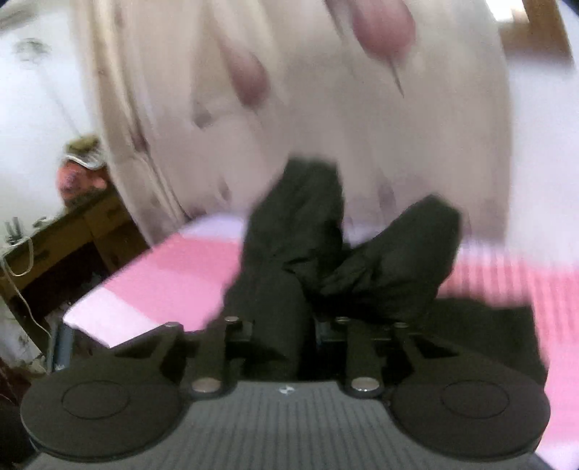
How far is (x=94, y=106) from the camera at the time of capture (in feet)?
2.937

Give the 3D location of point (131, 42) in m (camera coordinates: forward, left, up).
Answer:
(0.544, 0.470, 0.599)

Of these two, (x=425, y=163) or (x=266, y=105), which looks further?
(x=266, y=105)

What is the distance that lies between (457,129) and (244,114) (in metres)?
0.479

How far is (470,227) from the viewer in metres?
0.407

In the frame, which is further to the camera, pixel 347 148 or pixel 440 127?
pixel 347 148

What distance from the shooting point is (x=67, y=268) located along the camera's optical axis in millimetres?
1016

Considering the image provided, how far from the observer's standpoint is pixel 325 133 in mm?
480

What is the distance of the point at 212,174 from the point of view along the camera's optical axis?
778mm

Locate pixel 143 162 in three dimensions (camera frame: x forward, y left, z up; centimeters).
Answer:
(84.0, 51.7, 27.6)

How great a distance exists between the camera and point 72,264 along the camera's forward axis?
1.033 m

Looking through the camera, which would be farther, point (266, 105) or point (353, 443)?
point (266, 105)

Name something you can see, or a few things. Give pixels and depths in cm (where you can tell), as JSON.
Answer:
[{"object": "garment", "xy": [289, 260]}, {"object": "bed", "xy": [156, 274], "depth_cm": 59.3}]

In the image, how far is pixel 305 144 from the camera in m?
0.513

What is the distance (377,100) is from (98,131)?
1209 millimetres

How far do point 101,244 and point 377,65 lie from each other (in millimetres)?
1265

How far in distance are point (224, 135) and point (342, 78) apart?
389mm

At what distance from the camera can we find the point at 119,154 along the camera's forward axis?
100.7 centimetres
